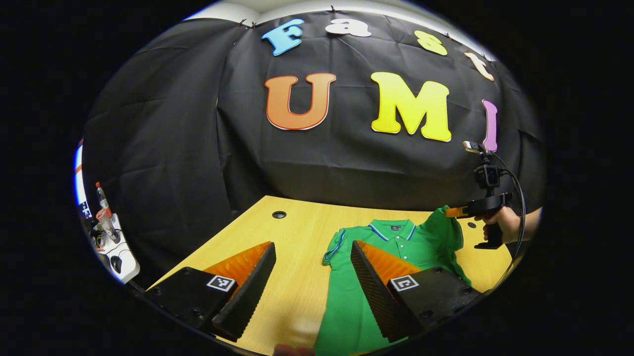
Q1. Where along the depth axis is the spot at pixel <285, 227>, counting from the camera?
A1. ~47.7 cm

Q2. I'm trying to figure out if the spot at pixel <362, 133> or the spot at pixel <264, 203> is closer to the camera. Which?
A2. The spot at pixel <362, 133>

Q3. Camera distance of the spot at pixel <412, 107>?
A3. ~43.7 cm

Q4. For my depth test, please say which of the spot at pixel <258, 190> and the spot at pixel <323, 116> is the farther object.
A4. The spot at pixel <258, 190>

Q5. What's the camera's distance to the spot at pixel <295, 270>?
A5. ~30.5 cm

